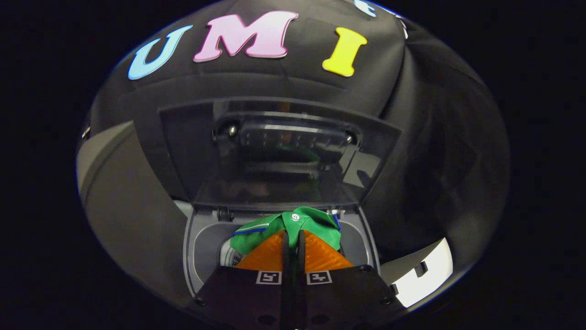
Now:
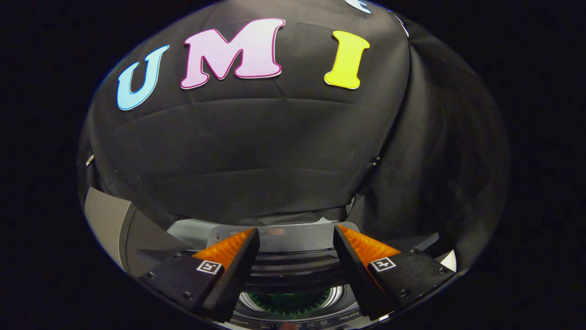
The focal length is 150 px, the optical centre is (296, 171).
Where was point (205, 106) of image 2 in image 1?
[211, 77]
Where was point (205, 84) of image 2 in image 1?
[216, 58]
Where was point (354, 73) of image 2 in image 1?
[349, 63]
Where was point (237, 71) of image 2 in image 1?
[248, 50]
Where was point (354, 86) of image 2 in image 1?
[348, 74]
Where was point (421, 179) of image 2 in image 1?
[407, 162]
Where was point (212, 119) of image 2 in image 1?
[215, 89]
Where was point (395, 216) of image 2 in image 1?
[380, 200]
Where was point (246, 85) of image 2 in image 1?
[253, 62]
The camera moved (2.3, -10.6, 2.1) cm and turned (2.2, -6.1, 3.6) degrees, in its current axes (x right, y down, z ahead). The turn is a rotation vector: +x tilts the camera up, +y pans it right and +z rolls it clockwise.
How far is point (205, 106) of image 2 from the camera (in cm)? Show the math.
Match in image 1: (211, 77)
Lens distortion: too large to triangulate
Estimated depth ≈ 40.7 cm
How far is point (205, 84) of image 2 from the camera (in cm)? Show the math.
Match in image 1: (216, 58)
Lens distortion: too large to triangulate
Estimated depth ≈ 35.0 cm
